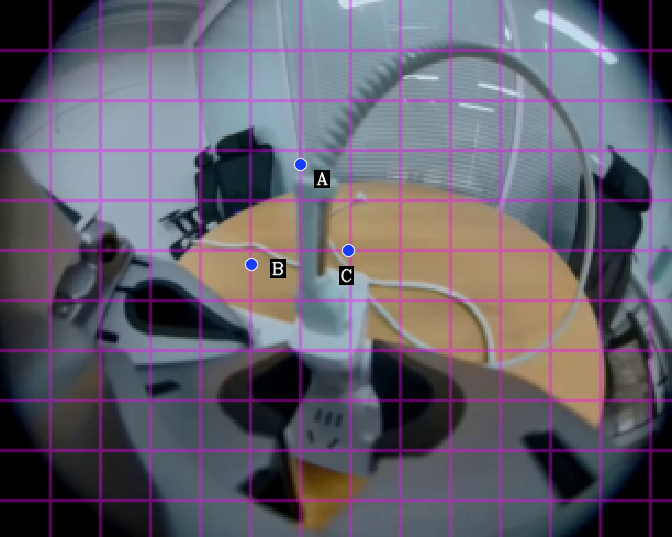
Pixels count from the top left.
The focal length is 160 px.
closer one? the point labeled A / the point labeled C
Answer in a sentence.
Of the two, the point labeled A and the point labeled C, the one nearest the camera is the point labeled C.

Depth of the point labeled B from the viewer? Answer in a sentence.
From the viewpoint of this photo, the point labeled B is 9.7 inches away.

